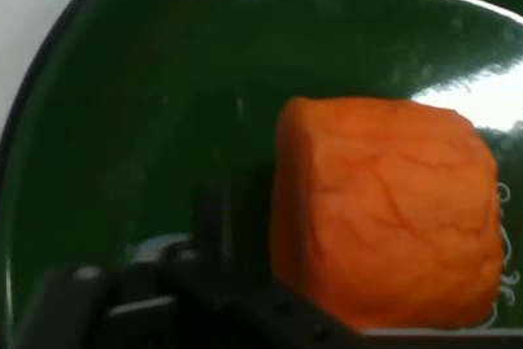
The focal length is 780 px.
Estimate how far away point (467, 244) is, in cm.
17.2
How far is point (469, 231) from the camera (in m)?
0.17
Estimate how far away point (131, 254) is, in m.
0.21
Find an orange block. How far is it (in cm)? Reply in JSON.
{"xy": [382, 208], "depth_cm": 17.3}
